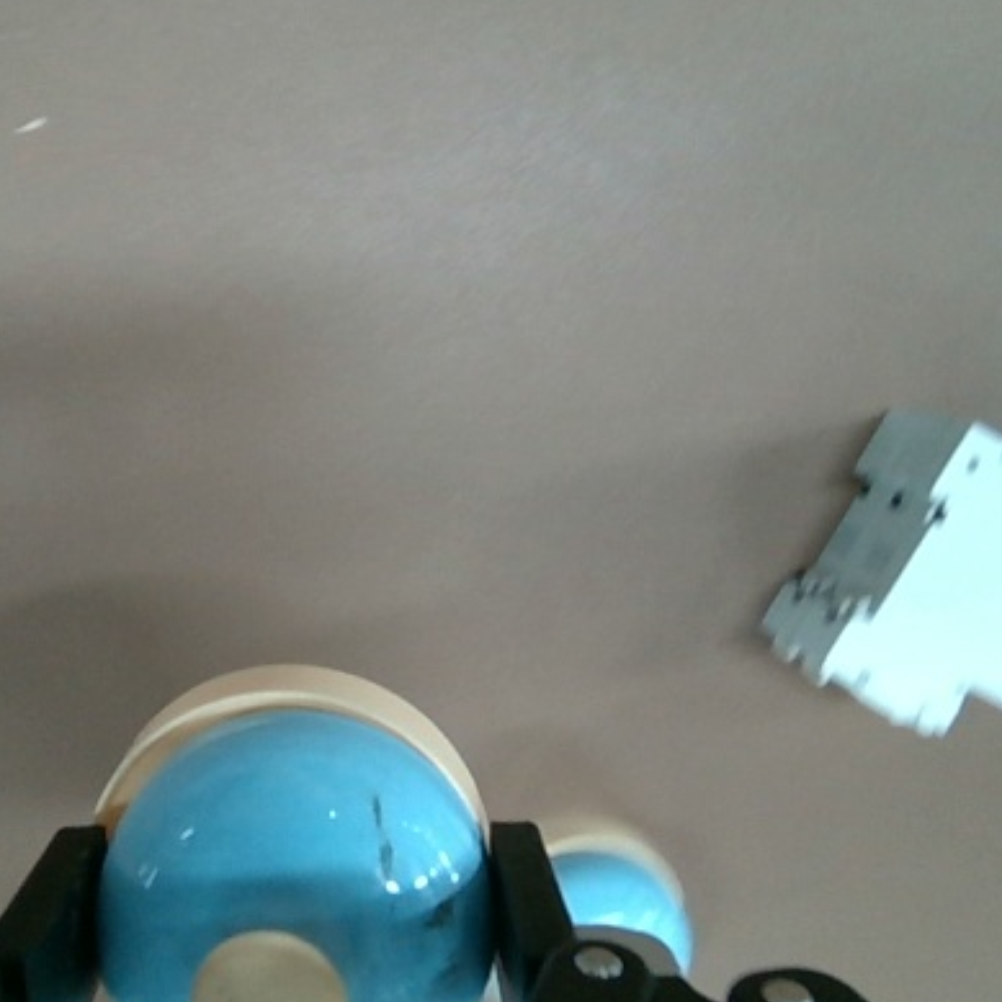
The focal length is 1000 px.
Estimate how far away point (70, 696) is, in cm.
27.6
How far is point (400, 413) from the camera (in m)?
0.269
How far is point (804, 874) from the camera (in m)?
0.311
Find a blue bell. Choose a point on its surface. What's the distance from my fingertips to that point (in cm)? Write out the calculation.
Where the fingertips would meet: pixel (295, 866), depth: about 16.4 cm
Blue bell: pixel (289, 910), depth: about 12.6 cm
Ahead = object depth - fingertip depth = 12.6 - 16.4 = -3.8 cm
Right of the fingertips: about 0.2 cm
Down from the fingertips: about -0.8 cm
Distance = sqrt(ahead^2 + right^2 + down^2) = sqrt((-3.8)^2 + 0.2^2 + (-0.8)^2) = 3.9 cm
